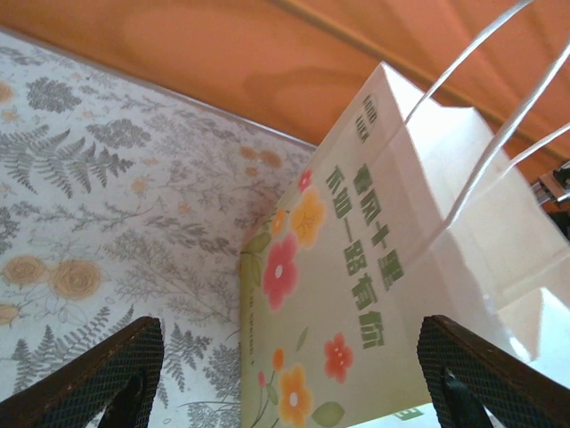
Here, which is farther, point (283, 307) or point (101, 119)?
point (101, 119)

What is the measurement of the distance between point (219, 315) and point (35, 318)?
6.27 inches

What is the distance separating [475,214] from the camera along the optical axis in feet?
0.86

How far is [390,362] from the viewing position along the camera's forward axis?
17.5 cm

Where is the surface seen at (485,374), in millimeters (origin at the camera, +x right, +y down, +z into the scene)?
(38, 30, 65)

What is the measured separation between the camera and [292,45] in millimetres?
532

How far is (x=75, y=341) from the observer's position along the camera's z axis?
0.29 meters

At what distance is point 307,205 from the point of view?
0.957 ft

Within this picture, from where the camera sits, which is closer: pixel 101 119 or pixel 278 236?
pixel 278 236

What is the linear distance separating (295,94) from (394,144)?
42.5 centimetres

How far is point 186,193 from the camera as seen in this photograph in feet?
1.43

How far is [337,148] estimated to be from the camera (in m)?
0.27

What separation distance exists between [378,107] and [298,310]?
0.518 feet

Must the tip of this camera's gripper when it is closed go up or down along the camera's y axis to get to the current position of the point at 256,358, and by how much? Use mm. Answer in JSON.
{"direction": "down", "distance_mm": 97}

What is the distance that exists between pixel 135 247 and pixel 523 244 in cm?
34.1

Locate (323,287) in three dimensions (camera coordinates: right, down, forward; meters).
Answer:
(0.027, 0.052, 0.243)

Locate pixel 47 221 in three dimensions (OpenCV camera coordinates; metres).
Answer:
(-0.230, 0.008, 0.333)

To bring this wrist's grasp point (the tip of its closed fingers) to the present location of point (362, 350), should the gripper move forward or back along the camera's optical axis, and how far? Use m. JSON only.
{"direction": "forward", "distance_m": 0.099}

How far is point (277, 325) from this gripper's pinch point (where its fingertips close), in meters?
0.20

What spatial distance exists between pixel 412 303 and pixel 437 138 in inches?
6.47

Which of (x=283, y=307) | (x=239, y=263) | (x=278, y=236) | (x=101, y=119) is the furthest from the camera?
(x=101, y=119)

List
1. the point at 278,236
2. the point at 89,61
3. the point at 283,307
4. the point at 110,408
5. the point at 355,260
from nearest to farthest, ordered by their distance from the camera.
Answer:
the point at 110,408
the point at 355,260
the point at 283,307
the point at 278,236
the point at 89,61

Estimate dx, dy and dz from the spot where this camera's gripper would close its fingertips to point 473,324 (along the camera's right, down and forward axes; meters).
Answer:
(0.073, 0.011, 0.042)

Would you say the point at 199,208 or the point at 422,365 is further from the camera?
the point at 199,208

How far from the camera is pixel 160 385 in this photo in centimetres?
29.8

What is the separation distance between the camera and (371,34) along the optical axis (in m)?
0.53

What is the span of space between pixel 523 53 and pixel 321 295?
58.4 centimetres
